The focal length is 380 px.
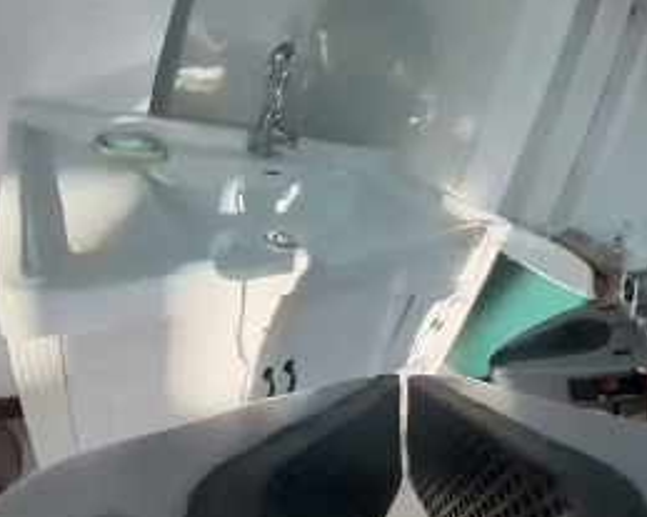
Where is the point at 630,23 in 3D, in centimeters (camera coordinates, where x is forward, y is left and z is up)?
(228.4, -275.4, 207.9)

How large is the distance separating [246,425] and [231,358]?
1.520ft

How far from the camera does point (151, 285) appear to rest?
1.132ft

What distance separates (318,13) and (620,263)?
2.278 m

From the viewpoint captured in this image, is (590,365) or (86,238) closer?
(590,365)

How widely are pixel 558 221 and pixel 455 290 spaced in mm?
2743

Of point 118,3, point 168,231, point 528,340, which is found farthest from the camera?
point 118,3

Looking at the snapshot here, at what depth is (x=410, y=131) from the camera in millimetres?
1398

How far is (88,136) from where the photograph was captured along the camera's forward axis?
0.613 metres

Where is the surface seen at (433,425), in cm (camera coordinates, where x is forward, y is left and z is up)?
(10.0, -2.9, -4.7)

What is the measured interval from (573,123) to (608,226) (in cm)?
211.2

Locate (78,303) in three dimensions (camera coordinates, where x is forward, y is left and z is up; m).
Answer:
(0.306, 0.207, -0.043)

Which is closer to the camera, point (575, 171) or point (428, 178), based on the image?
point (428, 178)

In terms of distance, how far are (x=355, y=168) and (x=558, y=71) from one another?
1.879m

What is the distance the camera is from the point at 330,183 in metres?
0.922

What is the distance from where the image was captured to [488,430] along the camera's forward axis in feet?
0.258

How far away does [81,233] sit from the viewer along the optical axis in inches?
15.90

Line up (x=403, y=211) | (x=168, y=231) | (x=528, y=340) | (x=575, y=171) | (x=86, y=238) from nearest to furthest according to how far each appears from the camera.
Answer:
1. (x=528, y=340)
2. (x=86, y=238)
3. (x=168, y=231)
4. (x=403, y=211)
5. (x=575, y=171)

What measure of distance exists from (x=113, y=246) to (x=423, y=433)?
40.1 cm

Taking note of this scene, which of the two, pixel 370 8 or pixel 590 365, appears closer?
pixel 590 365

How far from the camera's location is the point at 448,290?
2.760ft

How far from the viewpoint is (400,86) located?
1241 mm

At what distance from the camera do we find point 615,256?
6.932 feet
